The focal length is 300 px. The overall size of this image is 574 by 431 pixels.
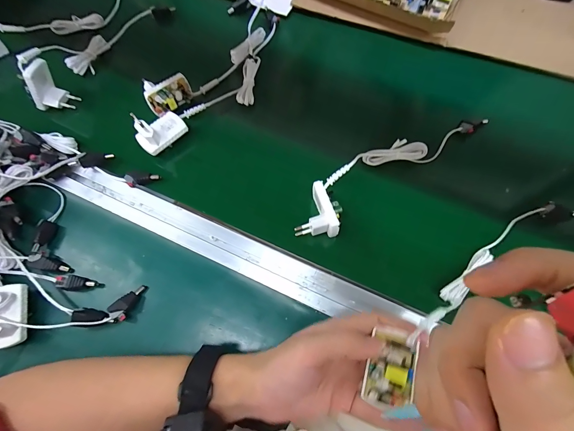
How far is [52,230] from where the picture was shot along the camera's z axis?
355 millimetres

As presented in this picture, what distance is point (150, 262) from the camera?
34.1 centimetres

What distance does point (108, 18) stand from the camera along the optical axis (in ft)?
1.656

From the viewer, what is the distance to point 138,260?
34.4 cm

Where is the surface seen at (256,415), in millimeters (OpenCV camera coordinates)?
(-25, 164, 244)

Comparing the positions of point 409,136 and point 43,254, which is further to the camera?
point 409,136

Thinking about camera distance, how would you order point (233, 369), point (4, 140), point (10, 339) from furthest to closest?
point (4, 140), point (10, 339), point (233, 369)

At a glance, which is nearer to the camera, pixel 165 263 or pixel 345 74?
pixel 165 263

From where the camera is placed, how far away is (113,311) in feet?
0.995

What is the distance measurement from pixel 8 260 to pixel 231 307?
24.8 centimetres

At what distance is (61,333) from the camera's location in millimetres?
308

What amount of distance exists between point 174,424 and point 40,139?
378mm

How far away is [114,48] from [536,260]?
0.595 meters

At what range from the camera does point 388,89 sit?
3.249 ft

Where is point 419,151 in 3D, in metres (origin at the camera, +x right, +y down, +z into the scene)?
(0.166, -0.079, 0.369)

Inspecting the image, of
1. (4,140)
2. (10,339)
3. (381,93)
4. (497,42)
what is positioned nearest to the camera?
(10,339)

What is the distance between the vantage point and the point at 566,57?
44.0 centimetres

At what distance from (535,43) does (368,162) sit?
35.1 cm

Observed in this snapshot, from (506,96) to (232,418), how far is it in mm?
1044

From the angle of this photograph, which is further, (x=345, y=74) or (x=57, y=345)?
(x=345, y=74)

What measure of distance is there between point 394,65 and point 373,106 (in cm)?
13.7

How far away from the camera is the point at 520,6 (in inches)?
18.79

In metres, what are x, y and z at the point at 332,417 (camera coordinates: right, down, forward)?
(0.039, 0.172, 0.253)
